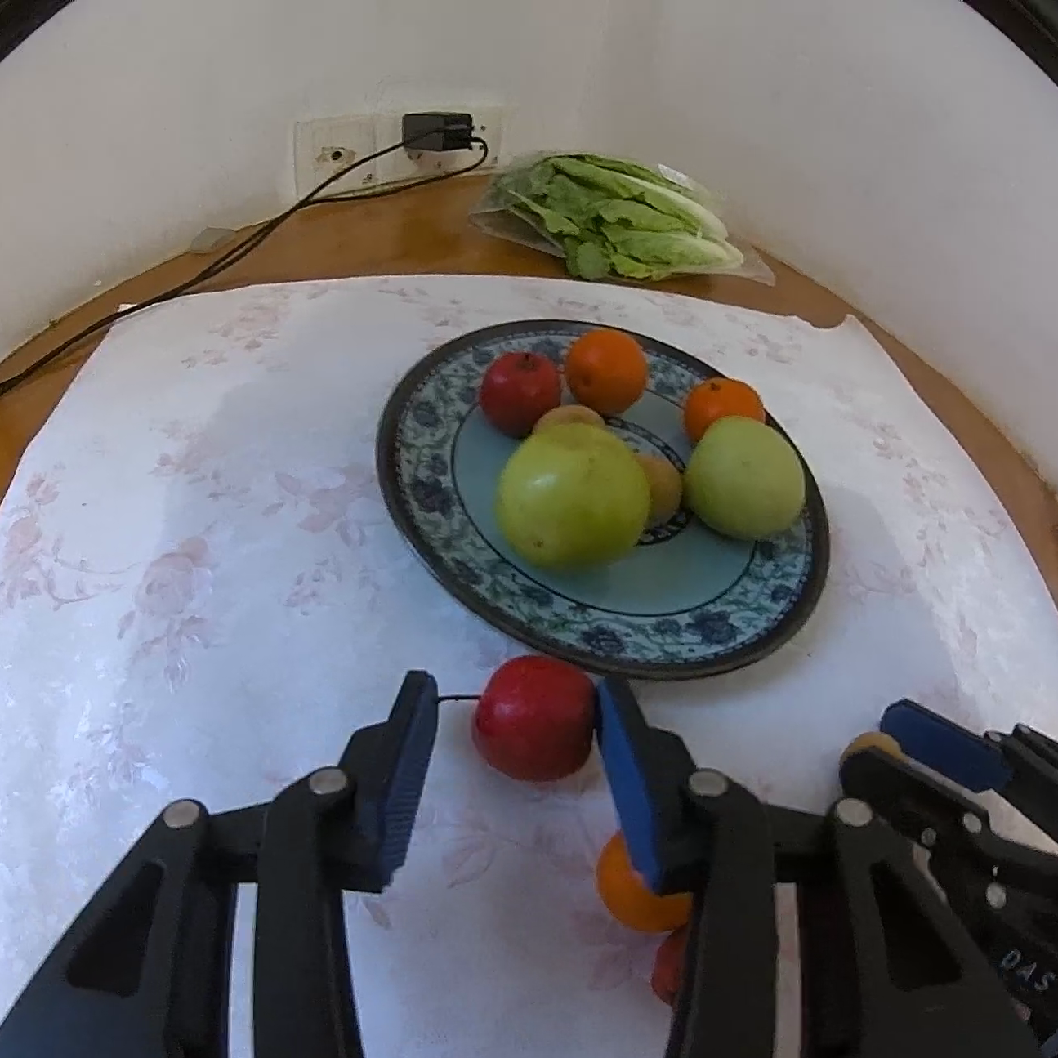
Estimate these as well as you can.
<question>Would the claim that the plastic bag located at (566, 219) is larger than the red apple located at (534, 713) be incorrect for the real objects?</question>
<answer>no</answer>
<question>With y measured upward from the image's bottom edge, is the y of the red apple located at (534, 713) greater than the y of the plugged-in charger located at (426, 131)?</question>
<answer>no</answer>
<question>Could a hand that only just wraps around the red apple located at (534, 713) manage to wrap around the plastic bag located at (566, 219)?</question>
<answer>no</answer>
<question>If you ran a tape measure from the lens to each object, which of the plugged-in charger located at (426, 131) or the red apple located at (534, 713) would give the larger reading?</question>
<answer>the plugged-in charger</answer>
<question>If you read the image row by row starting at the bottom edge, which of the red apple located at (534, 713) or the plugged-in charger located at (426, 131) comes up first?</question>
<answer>the red apple</answer>
